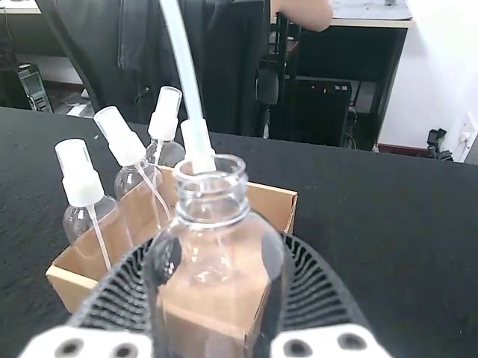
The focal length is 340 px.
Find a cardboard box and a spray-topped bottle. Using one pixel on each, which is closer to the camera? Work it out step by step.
Cardboard box: pixel (274, 203), depth ≈ 31.8 cm
Spray-topped bottle: pixel (138, 180), depth ≈ 26.6 cm
Compare the depths: 26.6 < 31.8
Answer: spray-topped bottle
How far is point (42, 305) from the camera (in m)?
0.270
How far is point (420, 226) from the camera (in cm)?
32.8
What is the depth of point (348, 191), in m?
0.381
